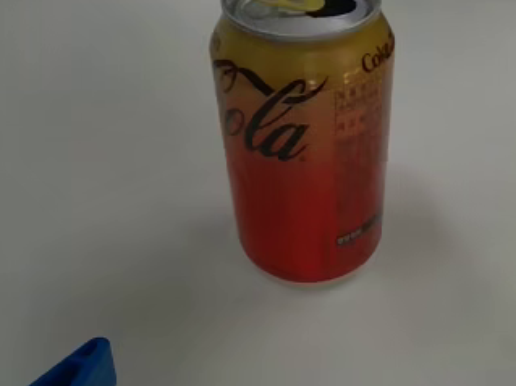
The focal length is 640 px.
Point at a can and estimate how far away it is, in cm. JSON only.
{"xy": [303, 81], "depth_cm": 20.0}
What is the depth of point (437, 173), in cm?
33.1
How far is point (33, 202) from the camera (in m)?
0.300
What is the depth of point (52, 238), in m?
0.284
